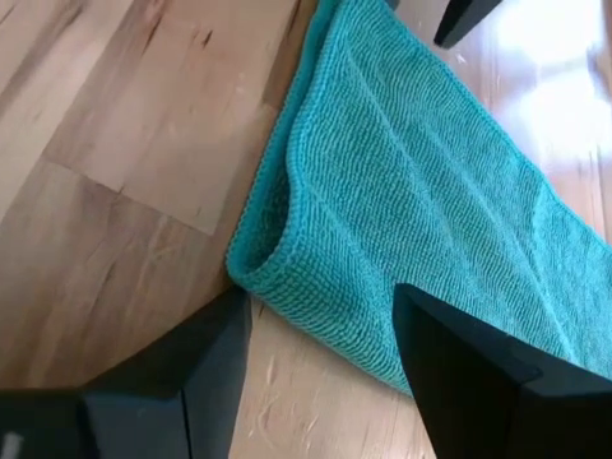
I need to know which is nearer the camera, point (32, 145) or point (481, 94).
Point (32, 145)

I need to know which is nearer the camera, point (282, 199) or point (319, 55).
Point (282, 199)

I need to know which is nearer the camera, point (568, 214) or point (348, 367).
Point (348, 367)

Estimate the camera's range to point (592, 365). [mm]
About 217 millimetres

I'm wondering how far point (568, 214) is from point (282, 199). [mm]
About 196 millimetres

